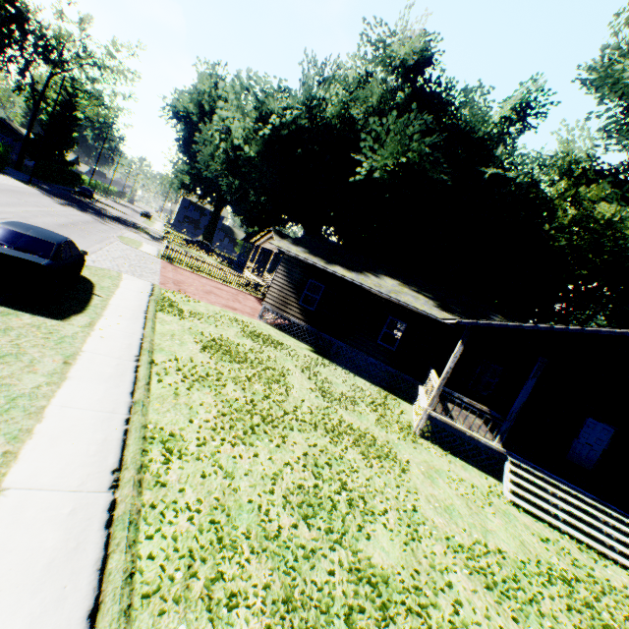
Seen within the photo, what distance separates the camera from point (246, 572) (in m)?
3.97

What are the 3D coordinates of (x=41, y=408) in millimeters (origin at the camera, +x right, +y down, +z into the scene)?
(-4258, 1465, 4910)

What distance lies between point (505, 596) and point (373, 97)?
25.6m

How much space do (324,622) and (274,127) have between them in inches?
875

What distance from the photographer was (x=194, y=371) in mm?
8703

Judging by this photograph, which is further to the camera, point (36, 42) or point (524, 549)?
point (36, 42)

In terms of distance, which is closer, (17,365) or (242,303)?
(17,365)

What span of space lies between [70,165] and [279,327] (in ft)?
220

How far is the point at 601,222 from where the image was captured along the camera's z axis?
21.3 metres

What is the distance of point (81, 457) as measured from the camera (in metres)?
4.39

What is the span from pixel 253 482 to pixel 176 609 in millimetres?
2357

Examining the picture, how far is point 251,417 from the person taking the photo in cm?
761

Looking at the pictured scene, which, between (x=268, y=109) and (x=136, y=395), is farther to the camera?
(x=268, y=109)

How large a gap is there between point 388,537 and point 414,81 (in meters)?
25.1

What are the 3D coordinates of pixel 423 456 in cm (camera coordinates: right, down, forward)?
(349, 456, 1009)

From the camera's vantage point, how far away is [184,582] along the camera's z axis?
3551mm

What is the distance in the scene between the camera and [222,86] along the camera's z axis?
19.4 m

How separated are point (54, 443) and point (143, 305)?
8.28m

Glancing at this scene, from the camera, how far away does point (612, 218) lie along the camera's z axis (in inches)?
880

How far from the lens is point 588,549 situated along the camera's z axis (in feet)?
29.1

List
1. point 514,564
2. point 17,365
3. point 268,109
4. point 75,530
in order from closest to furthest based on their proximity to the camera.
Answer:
point 75,530, point 17,365, point 514,564, point 268,109

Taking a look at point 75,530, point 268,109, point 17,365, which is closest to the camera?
point 75,530

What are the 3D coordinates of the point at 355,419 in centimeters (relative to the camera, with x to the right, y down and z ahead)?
(137, 353, 1059)
